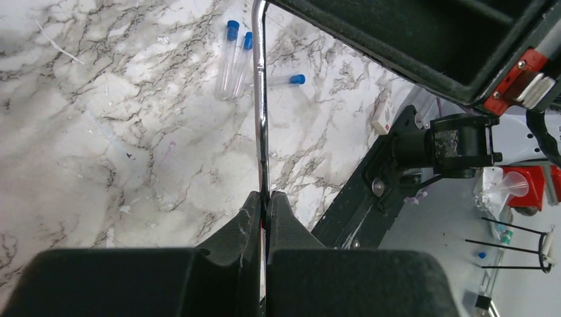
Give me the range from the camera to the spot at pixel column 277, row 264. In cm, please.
It's roughly 3.4 cm from the lens.

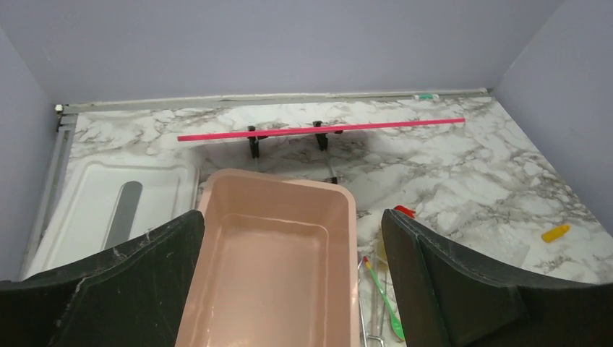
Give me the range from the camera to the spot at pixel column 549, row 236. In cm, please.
It's roughly 65.0 cm from the lens.

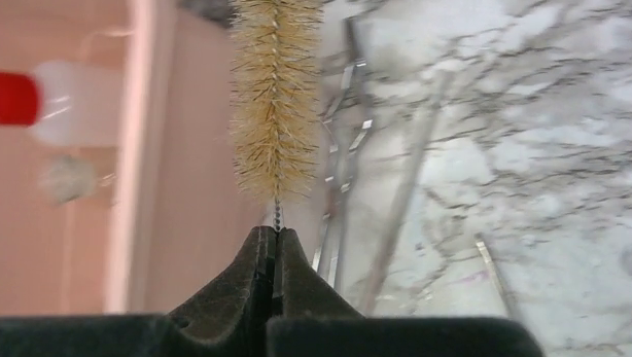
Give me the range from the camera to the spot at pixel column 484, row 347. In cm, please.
It's roughly 3.3 cm from the lens.

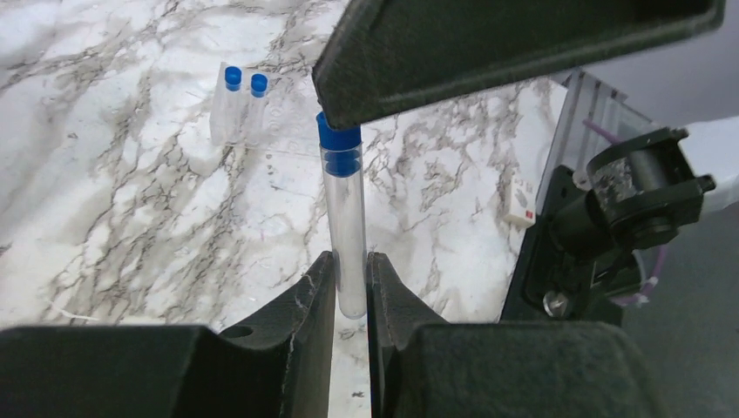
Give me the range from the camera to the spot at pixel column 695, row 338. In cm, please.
It's roughly 41.4 cm from the lens.

